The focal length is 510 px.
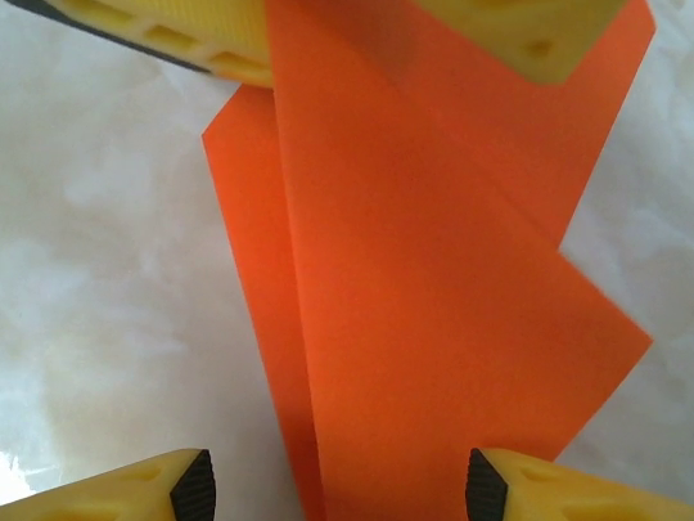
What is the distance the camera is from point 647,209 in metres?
0.14

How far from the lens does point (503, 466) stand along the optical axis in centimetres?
7.9

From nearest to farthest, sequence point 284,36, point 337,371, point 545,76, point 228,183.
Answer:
point 545,76 → point 284,36 → point 337,371 → point 228,183

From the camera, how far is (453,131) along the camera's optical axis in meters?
0.14

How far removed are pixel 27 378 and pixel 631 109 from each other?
179 mm

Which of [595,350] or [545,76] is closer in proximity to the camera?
[545,76]

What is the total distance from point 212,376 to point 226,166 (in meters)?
0.06

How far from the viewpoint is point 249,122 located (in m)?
0.14

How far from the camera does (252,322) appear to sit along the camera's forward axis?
12.5 cm

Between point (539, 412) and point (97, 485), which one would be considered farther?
point (539, 412)

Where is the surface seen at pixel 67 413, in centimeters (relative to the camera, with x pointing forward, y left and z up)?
(11.6, 6.6, -3.6)

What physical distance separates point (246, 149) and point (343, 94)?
0.136 feet

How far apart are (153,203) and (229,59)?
0.05 metres

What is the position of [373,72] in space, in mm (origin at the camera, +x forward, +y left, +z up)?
(108, -6, 40)

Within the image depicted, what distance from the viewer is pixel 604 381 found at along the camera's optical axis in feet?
0.41

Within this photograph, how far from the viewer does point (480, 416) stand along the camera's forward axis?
118mm

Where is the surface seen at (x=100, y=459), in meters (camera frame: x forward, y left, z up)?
(0.114, 0.057, -0.046)

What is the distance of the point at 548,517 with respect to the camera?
0.212ft

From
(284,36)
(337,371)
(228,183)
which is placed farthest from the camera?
(228,183)

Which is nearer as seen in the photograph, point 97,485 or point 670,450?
point 97,485

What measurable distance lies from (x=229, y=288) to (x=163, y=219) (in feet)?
0.09

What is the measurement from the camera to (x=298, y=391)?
12.1cm

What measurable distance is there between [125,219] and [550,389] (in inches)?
4.56
